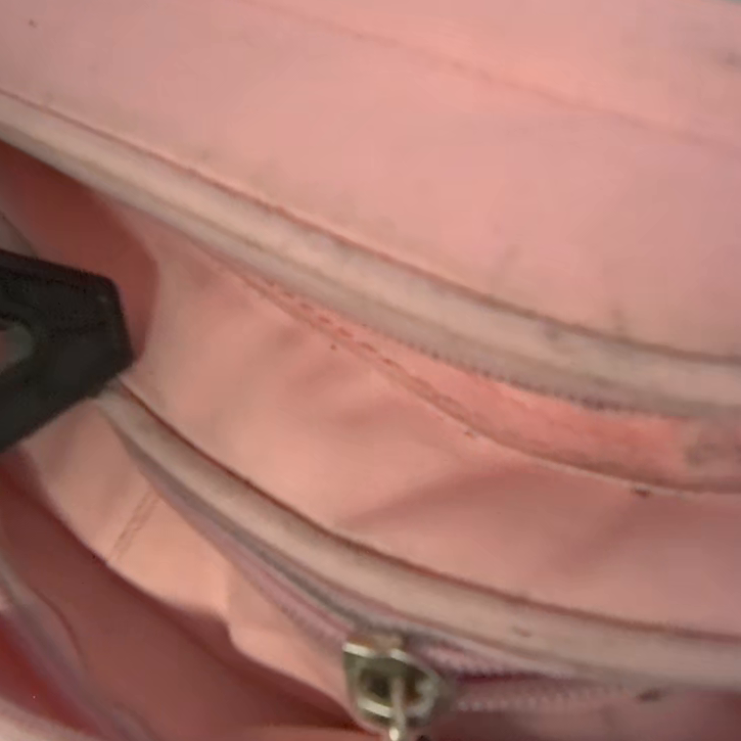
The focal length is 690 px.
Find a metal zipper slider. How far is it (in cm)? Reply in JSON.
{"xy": [399, 678], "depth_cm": 10.4}
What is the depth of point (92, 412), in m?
0.126
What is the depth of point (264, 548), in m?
0.113
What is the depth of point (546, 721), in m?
0.105
